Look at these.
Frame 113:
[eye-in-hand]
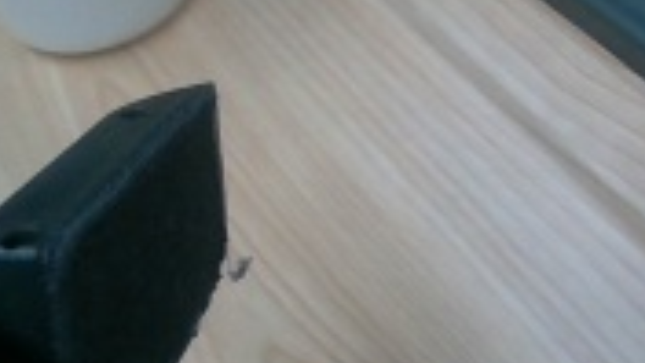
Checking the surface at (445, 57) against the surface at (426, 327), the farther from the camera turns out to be the surface at (445, 57).
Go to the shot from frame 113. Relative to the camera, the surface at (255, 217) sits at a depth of 8.6 in.
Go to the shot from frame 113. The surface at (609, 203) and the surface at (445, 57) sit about 2.8 in from each other.
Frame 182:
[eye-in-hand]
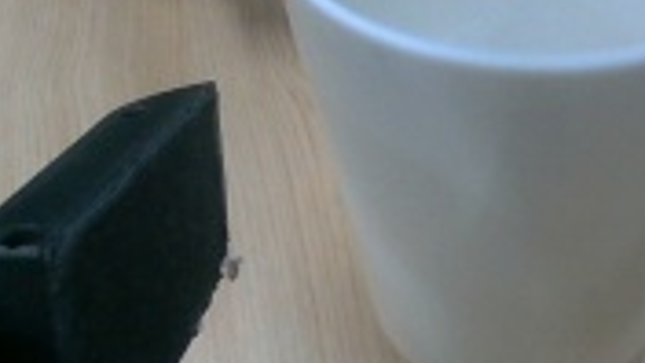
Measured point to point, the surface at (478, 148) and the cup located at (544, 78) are 0.6 in apart.
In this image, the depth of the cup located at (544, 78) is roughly 3.1 in.
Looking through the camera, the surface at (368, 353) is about 6.8 in away.
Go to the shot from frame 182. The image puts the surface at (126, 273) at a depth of 3.0 in.
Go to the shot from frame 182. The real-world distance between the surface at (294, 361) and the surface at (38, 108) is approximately 4.4 in.
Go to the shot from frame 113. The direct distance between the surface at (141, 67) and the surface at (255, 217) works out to 2.9 in.
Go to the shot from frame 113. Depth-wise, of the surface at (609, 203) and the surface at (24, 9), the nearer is the surface at (609, 203).
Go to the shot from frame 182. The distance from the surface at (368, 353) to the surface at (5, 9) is 6.7 in.
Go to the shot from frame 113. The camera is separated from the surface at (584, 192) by 8.0 in.
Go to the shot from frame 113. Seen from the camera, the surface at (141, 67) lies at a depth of 10.2 in.
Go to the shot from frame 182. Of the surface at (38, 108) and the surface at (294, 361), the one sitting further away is the surface at (38, 108).
